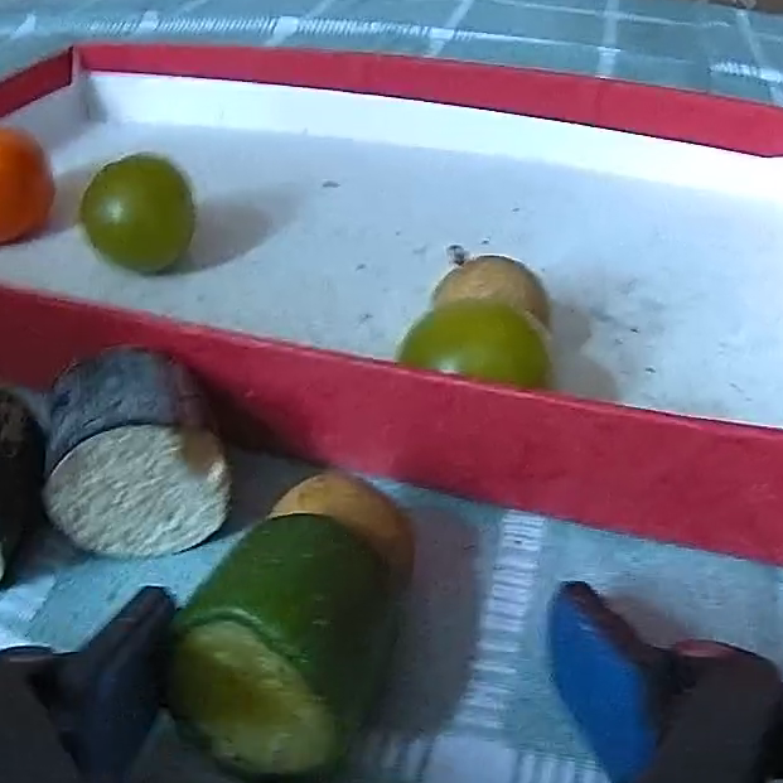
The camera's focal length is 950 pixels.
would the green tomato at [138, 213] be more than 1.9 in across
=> nope
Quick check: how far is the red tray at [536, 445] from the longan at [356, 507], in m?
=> approximately 0.037 m
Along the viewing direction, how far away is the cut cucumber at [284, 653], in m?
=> approximately 0.129 m
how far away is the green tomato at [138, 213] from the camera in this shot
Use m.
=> approximately 0.256 m
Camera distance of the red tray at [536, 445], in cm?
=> approximately 17.4 cm
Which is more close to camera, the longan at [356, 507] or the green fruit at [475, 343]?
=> the longan
